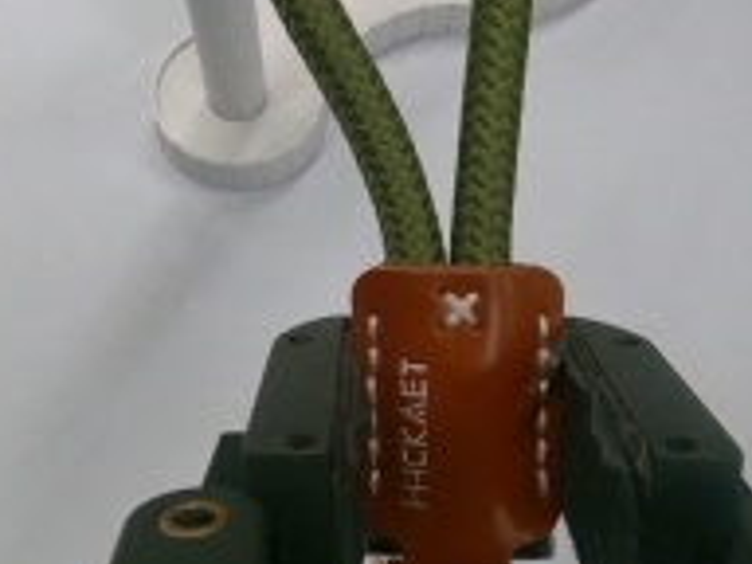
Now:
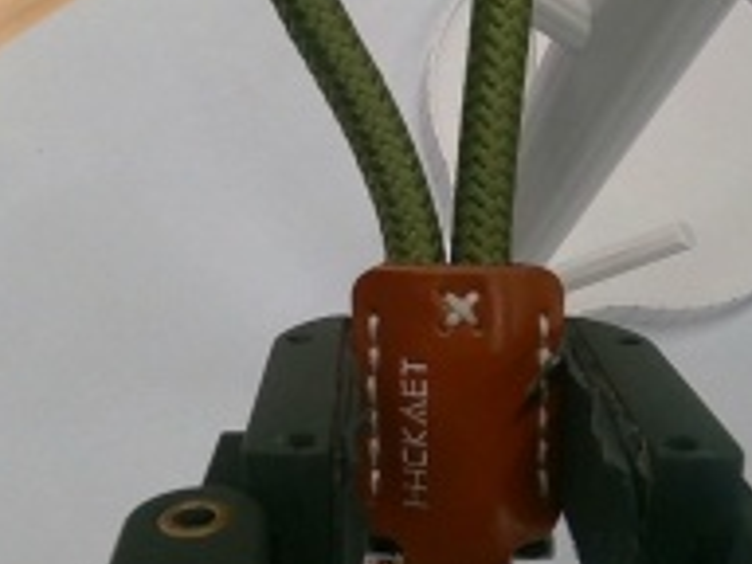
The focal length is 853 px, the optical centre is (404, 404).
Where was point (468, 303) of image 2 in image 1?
moved
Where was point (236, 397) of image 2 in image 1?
[55, 135]
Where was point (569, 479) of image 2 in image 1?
on the gripper
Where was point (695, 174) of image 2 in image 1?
out of view
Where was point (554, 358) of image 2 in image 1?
on the gripper
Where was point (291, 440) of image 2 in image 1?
on the gripper
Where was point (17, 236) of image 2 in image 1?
out of view
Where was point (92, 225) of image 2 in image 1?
out of view
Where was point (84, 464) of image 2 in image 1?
out of view
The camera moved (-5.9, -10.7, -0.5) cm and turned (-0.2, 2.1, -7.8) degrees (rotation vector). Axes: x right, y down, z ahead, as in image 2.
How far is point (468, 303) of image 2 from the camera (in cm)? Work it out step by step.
In image 1: it moved, so can't triangulate
Depth ≈ 9.8 cm
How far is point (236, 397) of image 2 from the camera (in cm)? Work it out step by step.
In image 1: (55, 135)
Lens distortion: small
Corrected for the turn = (55, 135) rotated by (0.2, -2.1, 7.8) degrees = (58, 80)
Shift in y = 80 - 397 = -317 px
Pixels from centre = 80 - 404 = -324 px
Depth = (focal length · move down - pixels from centre · move ahead) / shift = (853 · (-10.7) - (-324) · (-0.5)) / (-317) = (-9127.1 - 162) / (-317) = -9289.1 / (-317) = 29.3 cm
